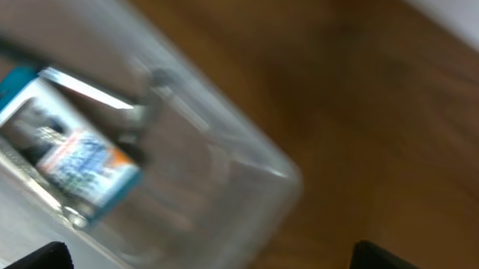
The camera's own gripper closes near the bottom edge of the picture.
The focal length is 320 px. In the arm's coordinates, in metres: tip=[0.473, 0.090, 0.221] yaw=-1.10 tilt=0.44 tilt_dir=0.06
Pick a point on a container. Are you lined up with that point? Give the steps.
Container: at (166, 251)
Going straight down, the gripper lands at: (163, 177)
Offset right in the image ≈ 0.005 m
Offset up in the image ≈ -0.077 m
Image right, in the arm's axes = (cos(yaw), sin(yaw)) = (cos(-1.10), sin(-1.10)) = (0.454, -0.891)
Image up, in the arm's axes = (-sin(yaw), cos(yaw)) = (0.891, 0.454)
Move = offset right × image right + offset up × image up = 0.005 × (0.454, -0.891) + (-0.077) × (0.891, 0.454) = (-0.066, -0.039) m
Target = tip + move = (0.473, 0.090) + (-0.066, -0.039) = (0.407, 0.051) m
Length of the move = √((-0.066)² + (-0.039)²) = 0.077 m
Lined up (within 0.02 m)? 0.077 ≥ 0.02, so no
